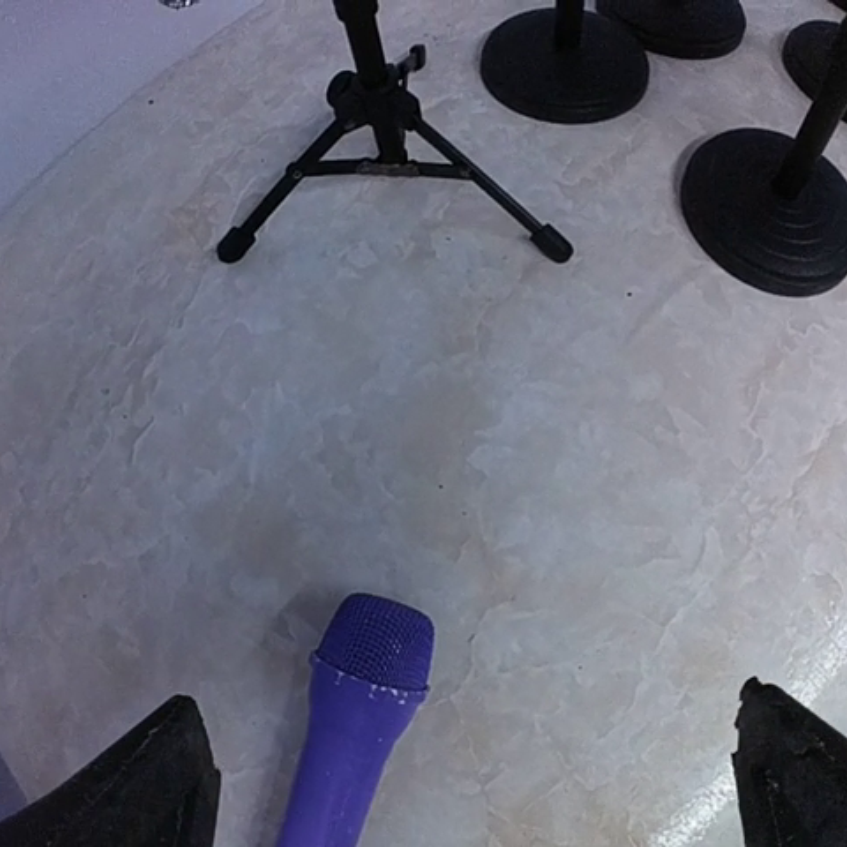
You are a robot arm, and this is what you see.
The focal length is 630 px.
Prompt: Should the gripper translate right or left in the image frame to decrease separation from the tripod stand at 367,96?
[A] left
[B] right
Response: [A] left

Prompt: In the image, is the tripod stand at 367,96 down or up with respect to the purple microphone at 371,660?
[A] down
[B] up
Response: [B] up

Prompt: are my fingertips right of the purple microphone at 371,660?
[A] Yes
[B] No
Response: [A] Yes

